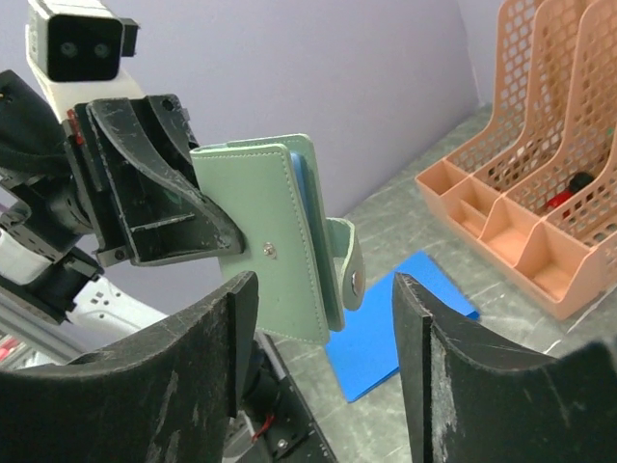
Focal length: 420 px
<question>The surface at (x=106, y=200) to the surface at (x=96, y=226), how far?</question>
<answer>About 1.6 centimeters</answer>
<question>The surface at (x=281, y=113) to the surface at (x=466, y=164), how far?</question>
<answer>About 35.8 centimeters</answer>
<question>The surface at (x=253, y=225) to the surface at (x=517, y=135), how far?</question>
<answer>About 70.3 centimeters</answer>
